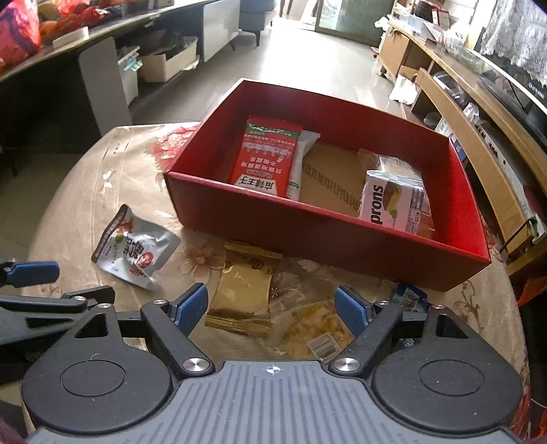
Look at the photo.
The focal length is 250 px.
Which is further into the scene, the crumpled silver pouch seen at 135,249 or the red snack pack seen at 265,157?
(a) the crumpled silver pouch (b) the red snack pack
b
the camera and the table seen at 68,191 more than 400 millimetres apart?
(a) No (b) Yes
a
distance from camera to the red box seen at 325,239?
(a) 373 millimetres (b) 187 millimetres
b
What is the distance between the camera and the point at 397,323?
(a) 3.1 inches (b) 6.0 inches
a
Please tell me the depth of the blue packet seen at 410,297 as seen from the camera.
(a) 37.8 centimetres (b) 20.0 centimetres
b
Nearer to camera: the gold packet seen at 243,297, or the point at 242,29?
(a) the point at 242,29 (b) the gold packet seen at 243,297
b
